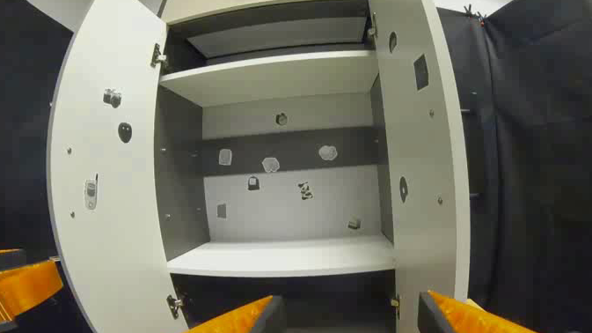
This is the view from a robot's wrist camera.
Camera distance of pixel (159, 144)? 0.572m.
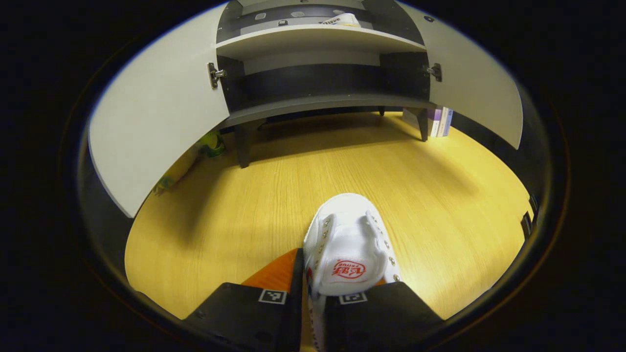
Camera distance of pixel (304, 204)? 0.237m.
